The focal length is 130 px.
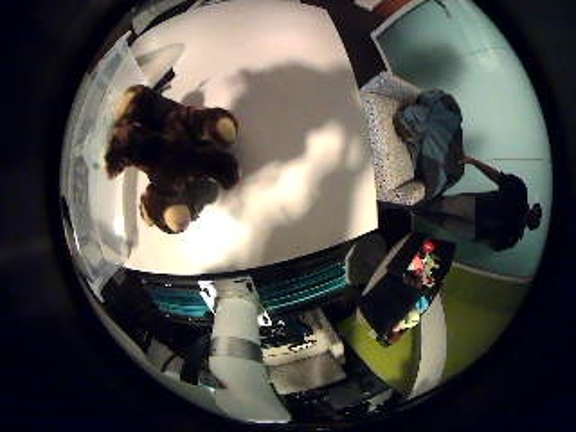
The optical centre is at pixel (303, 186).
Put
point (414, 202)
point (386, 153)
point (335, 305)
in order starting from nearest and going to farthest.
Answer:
point (414, 202), point (386, 153), point (335, 305)

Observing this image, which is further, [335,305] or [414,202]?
[335,305]

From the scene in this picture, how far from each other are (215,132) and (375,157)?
88.1 cm

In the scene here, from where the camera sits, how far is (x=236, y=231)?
208 mm

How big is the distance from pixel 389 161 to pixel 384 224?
0.939 metres

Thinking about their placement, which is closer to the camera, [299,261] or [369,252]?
[299,261]

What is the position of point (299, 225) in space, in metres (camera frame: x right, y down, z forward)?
(-0.011, 0.079, 0.245)

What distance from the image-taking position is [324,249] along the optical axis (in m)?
0.306

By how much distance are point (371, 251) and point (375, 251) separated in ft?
0.195

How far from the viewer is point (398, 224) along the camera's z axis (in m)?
1.485

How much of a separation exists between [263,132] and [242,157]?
5.7 cm

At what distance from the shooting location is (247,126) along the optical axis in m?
0.211

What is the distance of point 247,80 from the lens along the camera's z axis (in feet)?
0.674

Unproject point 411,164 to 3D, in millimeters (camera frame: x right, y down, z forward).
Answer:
(801, -143, 860)

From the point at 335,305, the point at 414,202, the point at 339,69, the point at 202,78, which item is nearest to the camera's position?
the point at 202,78

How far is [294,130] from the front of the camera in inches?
9.39

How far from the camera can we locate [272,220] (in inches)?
9.00

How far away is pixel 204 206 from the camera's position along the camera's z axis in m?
0.187

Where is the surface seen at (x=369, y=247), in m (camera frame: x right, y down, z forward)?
(0.677, 0.677, 1.268)

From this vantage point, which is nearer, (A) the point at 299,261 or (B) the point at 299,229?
(B) the point at 299,229

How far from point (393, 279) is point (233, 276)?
37.23 inches

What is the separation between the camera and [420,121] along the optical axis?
69.3 cm

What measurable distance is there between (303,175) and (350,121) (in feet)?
0.541
